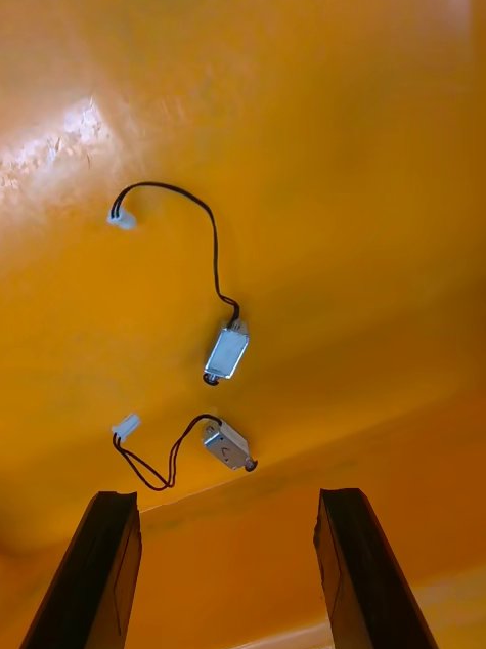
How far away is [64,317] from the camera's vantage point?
149mm

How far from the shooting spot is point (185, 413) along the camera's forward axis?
17.4 centimetres

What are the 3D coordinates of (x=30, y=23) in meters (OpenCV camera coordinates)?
(-0.060, -0.086, 0.109)

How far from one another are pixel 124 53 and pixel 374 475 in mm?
180

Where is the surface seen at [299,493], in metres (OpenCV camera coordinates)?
(0.025, 0.074, 0.178)

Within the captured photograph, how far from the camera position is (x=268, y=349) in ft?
0.538

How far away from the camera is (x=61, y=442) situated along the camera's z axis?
0.174m

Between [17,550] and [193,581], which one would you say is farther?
[17,550]

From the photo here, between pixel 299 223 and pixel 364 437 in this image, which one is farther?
pixel 364 437

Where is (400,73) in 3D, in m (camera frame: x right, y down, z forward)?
(0.050, -0.079, 0.125)

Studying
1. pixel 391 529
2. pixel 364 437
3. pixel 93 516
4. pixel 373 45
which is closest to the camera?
pixel 93 516

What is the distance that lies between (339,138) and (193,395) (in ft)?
0.368

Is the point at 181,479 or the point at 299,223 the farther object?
the point at 181,479

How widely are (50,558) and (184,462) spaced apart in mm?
88

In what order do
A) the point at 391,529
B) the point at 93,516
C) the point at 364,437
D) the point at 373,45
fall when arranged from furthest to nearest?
the point at 364,437 > the point at 391,529 > the point at 373,45 > the point at 93,516

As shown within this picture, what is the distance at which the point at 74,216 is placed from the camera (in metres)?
0.133

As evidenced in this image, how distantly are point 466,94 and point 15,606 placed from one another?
0.278 meters

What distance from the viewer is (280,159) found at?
0.434 ft

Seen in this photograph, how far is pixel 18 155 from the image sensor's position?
124 mm

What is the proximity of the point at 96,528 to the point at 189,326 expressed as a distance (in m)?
0.083

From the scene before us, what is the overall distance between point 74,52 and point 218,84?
0.141 ft

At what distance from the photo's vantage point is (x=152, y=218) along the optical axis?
136 millimetres

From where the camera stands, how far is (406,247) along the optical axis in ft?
0.493
